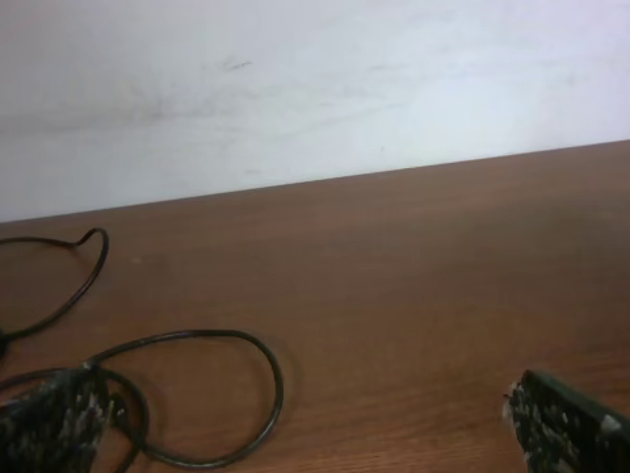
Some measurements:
Of the two, the point at (33, 230) and the point at (372, 258), the one nearest the camera is the point at (372, 258).
Of the point at (316, 270) and the point at (222, 113), the more distant from the viewpoint is the point at (222, 113).
The camera is separated from the point at (200, 147) by 59.9 centimeters.
The depth at the point at (184, 164) is 60.9 centimeters.
The z-distance from the camera to the point at (394, 185) is 57.9 centimeters.
The segment joining the point at (33, 230) and the point at (200, 147) has a length of 25.6 centimeters.
